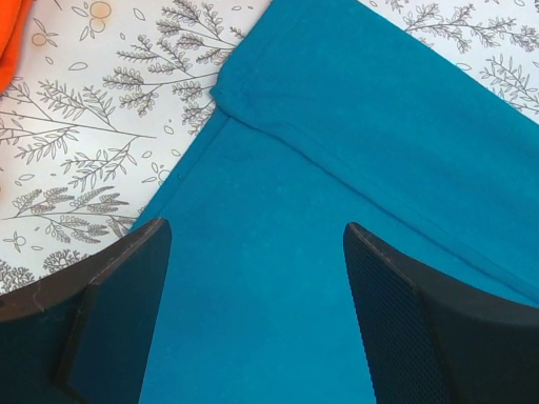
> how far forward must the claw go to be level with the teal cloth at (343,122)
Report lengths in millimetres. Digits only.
120
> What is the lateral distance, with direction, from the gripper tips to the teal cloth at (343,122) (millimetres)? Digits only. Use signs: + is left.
-57
